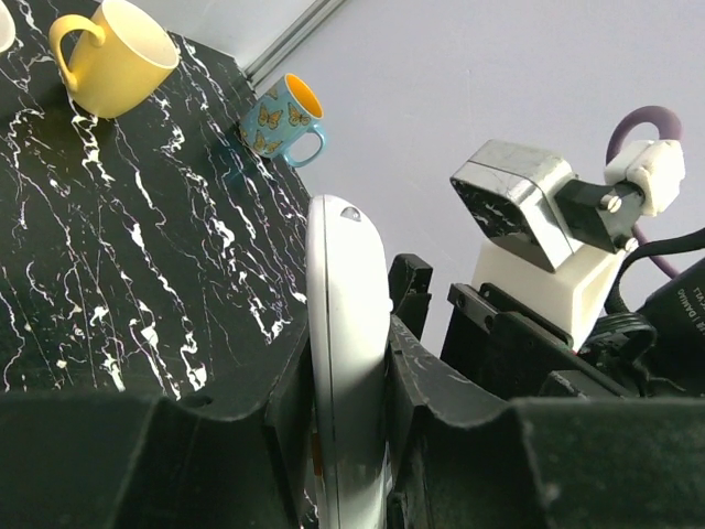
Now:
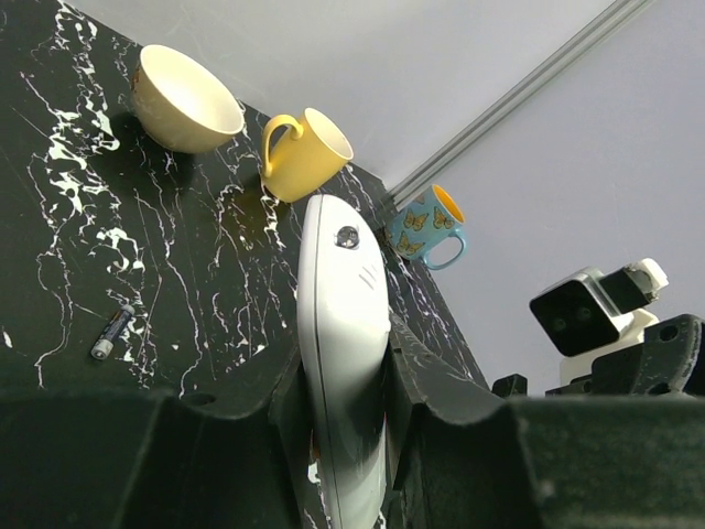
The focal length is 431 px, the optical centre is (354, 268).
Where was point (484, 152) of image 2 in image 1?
[344, 26]
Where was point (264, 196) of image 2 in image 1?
[76, 116]
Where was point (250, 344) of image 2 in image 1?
[84, 310]
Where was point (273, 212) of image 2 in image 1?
[92, 136]
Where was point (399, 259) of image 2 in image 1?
[257, 159]
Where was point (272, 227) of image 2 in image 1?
[93, 158]
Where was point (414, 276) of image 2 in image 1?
[276, 175]
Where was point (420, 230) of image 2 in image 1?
[276, 128]
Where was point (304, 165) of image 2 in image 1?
[118, 79]
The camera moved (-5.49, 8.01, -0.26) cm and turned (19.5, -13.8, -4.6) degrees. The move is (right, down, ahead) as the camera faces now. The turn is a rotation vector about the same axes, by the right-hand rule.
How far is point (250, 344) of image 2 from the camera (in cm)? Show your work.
In image 1: (84, 310)
Lens distortion: small
With the camera's turn undone = (84, 310) rotated by (-19.5, 13.8, 4.6) degrees = (189, 437)
Disparity in y = 437 - 344 = 93 px
Pixels from centre = 437 - 268 = 169 px
Depth = (focal length * move down - pixels from centre * move ahead) / disparity = (431 * 8.01 - 169 * (-0.26)) / 93 = (3452.31 - (-43.94)) / 93 = 3496.25 / 93 = 37.6 cm
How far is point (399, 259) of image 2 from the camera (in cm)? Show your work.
In image 1: (257, 159)
Lens distortion: small
With the camera's turn undone = (257, 159) rotated by (-19.5, 13.8, 4.6) degrees = (367, 306)
Disparity in y = 306 - 259 = 47 px
Pixels from centre = 306 - 268 = 38 px
Depth = (focal length * move down - pixels from centre * move ahead) / disparity = (431 * 8.01 - 38 * (-0.26)) / 47 = (3452.31 - (-9.88)) / 47 = 3462.19 / 47 = 73.7 cm
